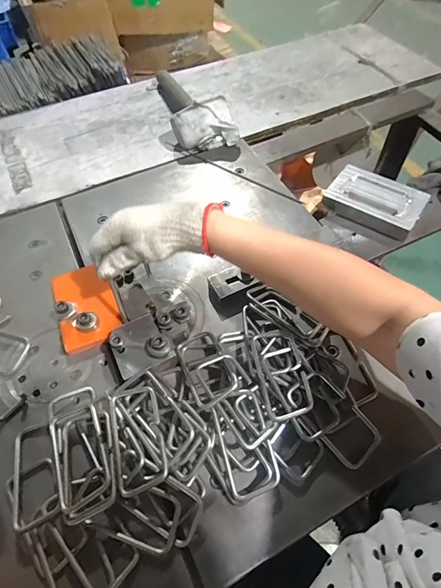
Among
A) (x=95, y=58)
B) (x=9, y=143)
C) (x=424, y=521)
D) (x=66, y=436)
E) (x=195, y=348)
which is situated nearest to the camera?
(x=424, y=521)

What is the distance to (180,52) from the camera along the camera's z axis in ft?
7.466

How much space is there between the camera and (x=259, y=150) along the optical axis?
2.274 ft

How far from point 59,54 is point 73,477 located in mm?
1776

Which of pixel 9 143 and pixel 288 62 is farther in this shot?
pixel 288 62

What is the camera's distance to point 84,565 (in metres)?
0.329

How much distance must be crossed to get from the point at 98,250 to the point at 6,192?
345 mm

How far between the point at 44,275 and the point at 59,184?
20.4 centimetres

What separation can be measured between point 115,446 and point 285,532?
7.48 inches

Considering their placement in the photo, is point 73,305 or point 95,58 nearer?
point 73,305

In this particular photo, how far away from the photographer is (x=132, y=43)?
210.4 centimetres

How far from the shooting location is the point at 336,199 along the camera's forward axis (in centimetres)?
55.1

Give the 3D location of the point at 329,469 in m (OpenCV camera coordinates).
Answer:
(0.114, 0.184, 0.358)

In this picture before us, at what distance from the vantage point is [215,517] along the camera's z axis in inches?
13.52

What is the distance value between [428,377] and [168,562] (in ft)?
0.952

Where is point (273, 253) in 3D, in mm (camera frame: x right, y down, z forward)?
(53, -39, 350)

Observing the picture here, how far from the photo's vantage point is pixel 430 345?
0.910 ft

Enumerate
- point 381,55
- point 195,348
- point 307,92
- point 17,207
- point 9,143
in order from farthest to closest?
1. point 381,55
2. point 307,92
3. point 9,143
4. point 17,207
5. point 195,348

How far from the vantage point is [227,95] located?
2.634 ft

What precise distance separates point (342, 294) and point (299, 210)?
276mm

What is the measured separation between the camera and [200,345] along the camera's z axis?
44.6 cm

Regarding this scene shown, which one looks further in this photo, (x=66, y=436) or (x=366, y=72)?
(x=366, y=72)

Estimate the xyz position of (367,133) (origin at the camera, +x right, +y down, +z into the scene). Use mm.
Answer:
(314, -340, 748)
